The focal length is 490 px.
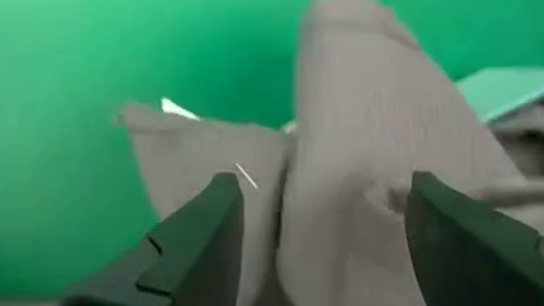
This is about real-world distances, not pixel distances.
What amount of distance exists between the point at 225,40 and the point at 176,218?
170 mm

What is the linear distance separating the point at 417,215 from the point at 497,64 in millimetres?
238

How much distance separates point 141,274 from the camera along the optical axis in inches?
2.50

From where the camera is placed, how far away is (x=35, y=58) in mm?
214

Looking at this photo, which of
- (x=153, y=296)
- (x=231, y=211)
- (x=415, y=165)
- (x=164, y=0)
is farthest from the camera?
(x=164, y=0)

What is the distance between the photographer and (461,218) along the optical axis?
8.0cm

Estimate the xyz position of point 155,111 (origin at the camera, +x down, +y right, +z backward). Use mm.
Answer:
(-19, -52, -217)

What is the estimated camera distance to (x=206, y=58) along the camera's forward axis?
0.24m

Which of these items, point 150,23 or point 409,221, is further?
point 150,23

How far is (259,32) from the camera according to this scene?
24.2 cm

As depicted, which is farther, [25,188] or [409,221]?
[25,188]

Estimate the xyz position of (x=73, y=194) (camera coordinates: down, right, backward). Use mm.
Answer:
(20, -96, -239)

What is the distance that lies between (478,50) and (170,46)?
18.2 cm

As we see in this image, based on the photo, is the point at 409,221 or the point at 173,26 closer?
the point at 409,221

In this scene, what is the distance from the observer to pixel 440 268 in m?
0.09

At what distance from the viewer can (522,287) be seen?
6.3cm

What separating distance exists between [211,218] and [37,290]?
0.681 feet

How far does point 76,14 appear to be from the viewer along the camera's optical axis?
0.21 m

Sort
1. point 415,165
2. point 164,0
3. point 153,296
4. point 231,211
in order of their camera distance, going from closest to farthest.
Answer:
point 153,296
point 231,211
point 415,165
point 164,0

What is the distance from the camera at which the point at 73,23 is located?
0.21 metres

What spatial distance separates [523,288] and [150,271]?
0.156 feet

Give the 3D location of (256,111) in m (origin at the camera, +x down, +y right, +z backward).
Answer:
(-0.022, -0.008, -0.255)

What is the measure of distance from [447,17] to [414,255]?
214mm
